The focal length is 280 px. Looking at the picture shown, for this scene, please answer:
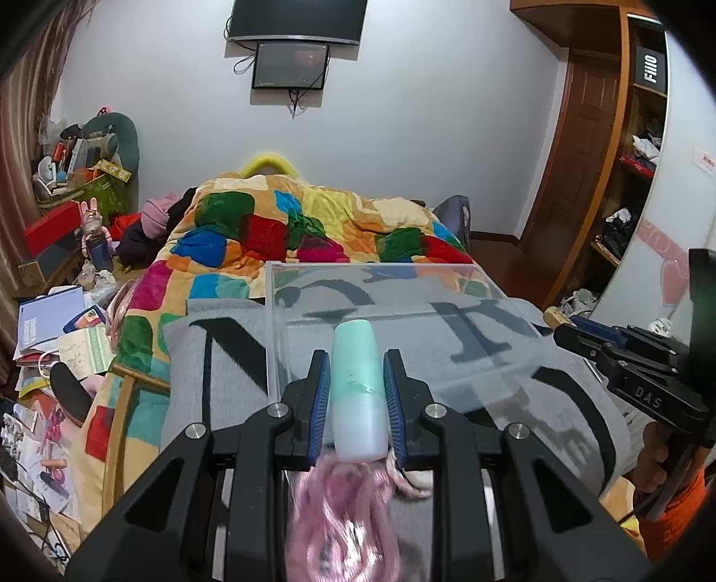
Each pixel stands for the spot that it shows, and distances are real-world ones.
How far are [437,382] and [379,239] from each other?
2.083ft

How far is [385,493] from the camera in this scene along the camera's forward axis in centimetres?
15.3

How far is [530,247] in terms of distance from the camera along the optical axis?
214.4 centimetres

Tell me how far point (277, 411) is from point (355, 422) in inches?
1.59

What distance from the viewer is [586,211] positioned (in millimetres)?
1495

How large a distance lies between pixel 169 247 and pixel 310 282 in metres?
0.51

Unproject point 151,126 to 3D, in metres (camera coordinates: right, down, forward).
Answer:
(-1.225, -0.962, 1.060)

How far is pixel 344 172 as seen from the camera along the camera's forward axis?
5.409 feet

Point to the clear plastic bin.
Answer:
(389,314)

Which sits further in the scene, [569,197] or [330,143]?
[569,197]

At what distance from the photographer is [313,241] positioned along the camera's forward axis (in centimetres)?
76.1

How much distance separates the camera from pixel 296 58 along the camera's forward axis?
3.485 feet

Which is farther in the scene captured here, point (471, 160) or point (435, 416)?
point (471, 160)

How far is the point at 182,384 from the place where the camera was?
210 millimetres

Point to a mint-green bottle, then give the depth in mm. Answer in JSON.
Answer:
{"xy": [358, 394], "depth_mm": 111}

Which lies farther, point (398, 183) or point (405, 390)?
point (398, 183)

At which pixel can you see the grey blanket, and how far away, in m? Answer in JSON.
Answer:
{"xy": [215, 380], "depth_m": 0.222}

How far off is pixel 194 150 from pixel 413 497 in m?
1.80

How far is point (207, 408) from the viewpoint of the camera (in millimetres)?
196

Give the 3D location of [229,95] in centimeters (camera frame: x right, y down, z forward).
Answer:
(-72.6, -109.8, 114.5)
